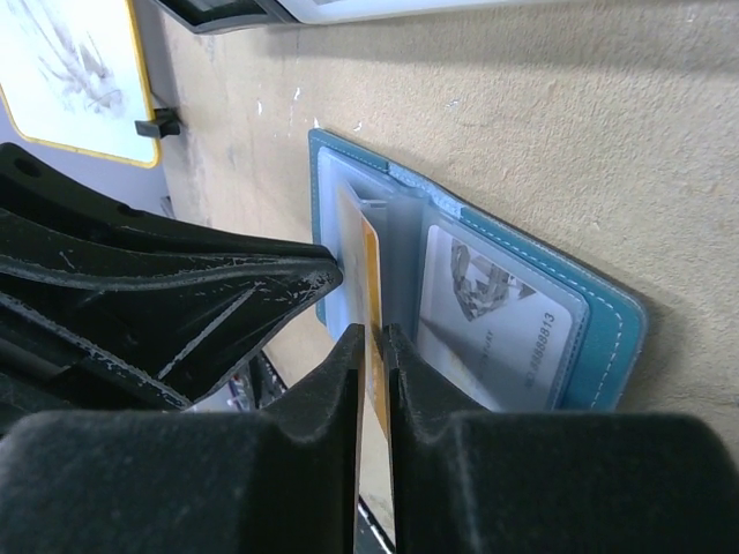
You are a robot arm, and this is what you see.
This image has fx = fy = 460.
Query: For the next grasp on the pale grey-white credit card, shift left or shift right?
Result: right
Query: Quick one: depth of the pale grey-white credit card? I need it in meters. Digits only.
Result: 0.123
